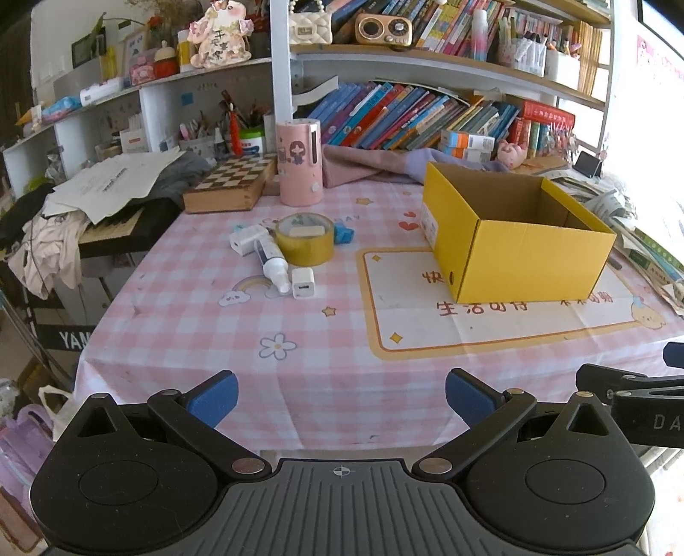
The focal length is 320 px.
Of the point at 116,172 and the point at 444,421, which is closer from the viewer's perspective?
the point at 444,421

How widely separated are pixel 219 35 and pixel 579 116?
1111 millimetres

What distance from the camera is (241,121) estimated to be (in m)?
0.814

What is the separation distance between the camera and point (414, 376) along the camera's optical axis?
31.4cm

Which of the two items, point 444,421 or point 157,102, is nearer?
point 444,421

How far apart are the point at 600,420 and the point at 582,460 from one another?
0.024 m

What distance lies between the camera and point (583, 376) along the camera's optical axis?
13.9 cm

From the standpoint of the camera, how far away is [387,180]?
0.715 metres

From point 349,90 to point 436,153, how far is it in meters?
0.281

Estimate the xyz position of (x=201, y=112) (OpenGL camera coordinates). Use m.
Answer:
(-0.475, 0.613, -0.866)

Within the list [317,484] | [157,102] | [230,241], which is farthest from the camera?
[157,102]

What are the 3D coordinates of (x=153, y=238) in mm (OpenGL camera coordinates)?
(-374, 112, -542)

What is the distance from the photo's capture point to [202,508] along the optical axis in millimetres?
45

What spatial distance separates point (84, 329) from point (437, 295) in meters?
1.129

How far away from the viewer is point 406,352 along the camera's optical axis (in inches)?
13.01

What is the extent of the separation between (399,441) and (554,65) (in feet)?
3.121

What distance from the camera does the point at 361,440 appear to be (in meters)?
0.400

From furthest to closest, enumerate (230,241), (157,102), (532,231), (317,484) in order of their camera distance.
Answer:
(157,102) > (230,241) > (532,231) > (317,484)

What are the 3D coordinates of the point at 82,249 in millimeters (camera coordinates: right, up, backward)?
(-576, 100, -525)

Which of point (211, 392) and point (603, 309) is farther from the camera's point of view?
point (603, 309)

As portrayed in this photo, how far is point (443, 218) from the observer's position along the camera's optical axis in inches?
16.57

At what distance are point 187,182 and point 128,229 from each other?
179 mm

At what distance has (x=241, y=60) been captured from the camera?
1.883 ft
